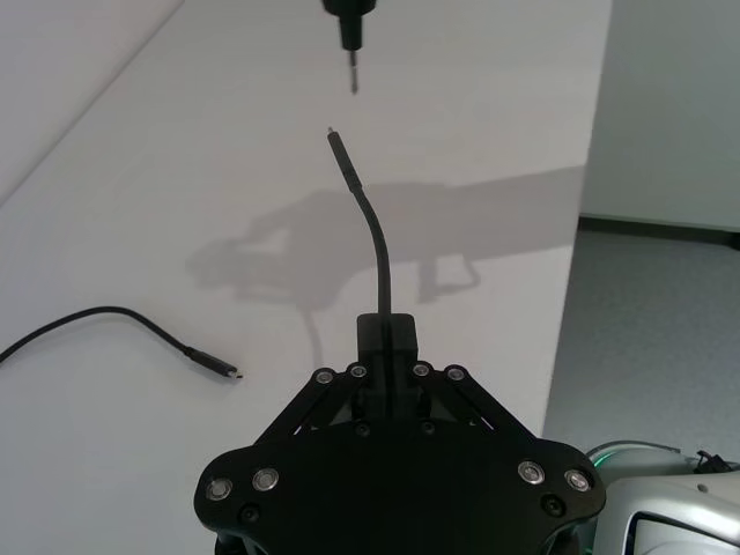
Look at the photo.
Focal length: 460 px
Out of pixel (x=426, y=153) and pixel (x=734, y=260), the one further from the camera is pixel (x=734, y=260).
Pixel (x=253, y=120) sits 43.6 centimeters from the camera.
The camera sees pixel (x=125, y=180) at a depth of 38.7 centimeters.
